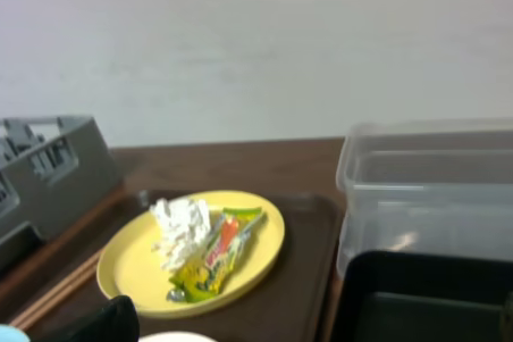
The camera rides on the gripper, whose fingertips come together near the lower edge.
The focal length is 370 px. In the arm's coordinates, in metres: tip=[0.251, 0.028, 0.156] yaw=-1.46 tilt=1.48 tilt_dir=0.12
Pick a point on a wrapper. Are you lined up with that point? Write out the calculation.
Wrapper: pixel (218, 257)
Spot straight below the gripper: below the image
Gap right in the image ≈ -0.111 m
Gap up in the image ≈ 0.217 m
Image right, in the arm's axes = (cos(yaw), sin(yaw)) = (cos(-1.46), sin(-1.46)) = (0.111, -0.994)
Image up, in the arm's axes = (-sin(yaw), cos(yaw)) = (0.994, 0.111)
Move = gap right × image right + gap up × image up = -0.111 × (0.111, -0.994) + 0.217 × (0.994, 0.111) = (0.203, 0.134) m
Goal = tip + move = (0.251, 0.028) + (0.203, 0.134) = (0.454, 0.162) m
Distance to move = √(0.203² + 0.134²) = 0.243 m
Lined up (within 0.02 m)? 0.243 ≥ 0.02, so no
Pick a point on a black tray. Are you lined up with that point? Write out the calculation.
Black tray: pixel (428, 320)
Spot straight below the gripper: below the image
Gap right in the image ≈ 0.071 m
Gap up in the image ≈ 0.136 m
Image right, in the arm's axes = (cos(yaw), sin(yaw)) = (cos(-1.46), sin(-1.46)) = (0.111, -0.994)
Image up, in the arm's axes = (-sin(yaw), cos(yaw)) = (0.994, 0.111)
Move = gap right × image right + gap up × image up = 0.071 × (0.111, -0.994) + 0.136 × (0.994, 0.111) = (0.143, -0.055) m
Goal = tip + move = (0.251, 0.028) + (0.143, -0.055) = (0.394, -0.027) m
Distance to move = √(0.143² + (-0.055)²) = 0.153 m
Lined up (within 0.02 m)? 0.153 ≥ 0.02, so no
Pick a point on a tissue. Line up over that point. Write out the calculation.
Tissue: pixel (179, 222)
Spot straight below the gripper: below the image
Gap right in the image ≈ -0.153 m
Gap up in the image ≈ 0.249 m
Image right, in the arm's axes = (cos(yaw), sin(yaw)) = (cos(-1.46), sin(-1.46)) = (0.111, -0.994)
Image up, in the arm's axes = (-sin(yaw), cos(yaw)) = (0.994, 0.111)
Move = gap right × image right + gap up × image up = -0.153 × (0.111, -0.994) + 0.249 × (0.994, 0.111) = (0.231, 0.180) m
Goal = tip + move = (0.251, 0.028) + (0.231, 0.180) = (0.482, 0.208) m
Distance to move = √(0.231² + 0.180²) = 0.293 m
Lined up before moving (within 0.02 m)? 0.293 ≥ 0.02, so no
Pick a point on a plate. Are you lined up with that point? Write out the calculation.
Plate: pixel (263, 233)
Spot straight below the gripper: below the image
Gap right in the image ≈ -0.071 m
Gap up in the image ≈ 0.254 m
Image right, in the arm's axes = (cos(yaw), sin(yaw)) = (cos(-1.46), sin(-1.46)) = (0.111, -0.994)
Image up, in the arm's axes = (-sin(yaw), cos(yaw)) = (0.994, 0.111)
Move = gap right × image right + gap up × image up = -0.071 × (0.111, -0.994) + 0.254 × (0.994, 0.111) = (0.245, 0.099) m
Goal = tip + move = (0.251, 0.028) + (0.245, 0.099) = (0.496, 0.127) m
Distance to move = √(0.245² + 0.099²) = 0.264 m
Lined up (within 0.02 m)? 0.264 ≥ 0.02, so no
